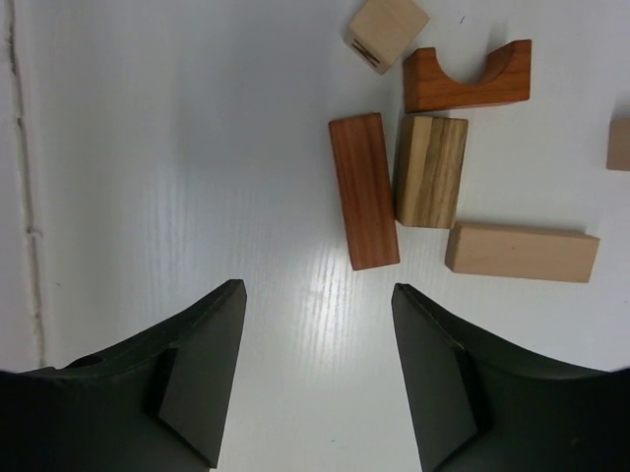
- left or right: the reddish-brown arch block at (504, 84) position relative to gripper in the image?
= right
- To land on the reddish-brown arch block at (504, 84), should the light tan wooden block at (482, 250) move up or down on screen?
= up
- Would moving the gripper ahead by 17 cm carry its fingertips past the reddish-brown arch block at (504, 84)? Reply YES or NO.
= YES
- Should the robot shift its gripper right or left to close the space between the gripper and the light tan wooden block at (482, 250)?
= right
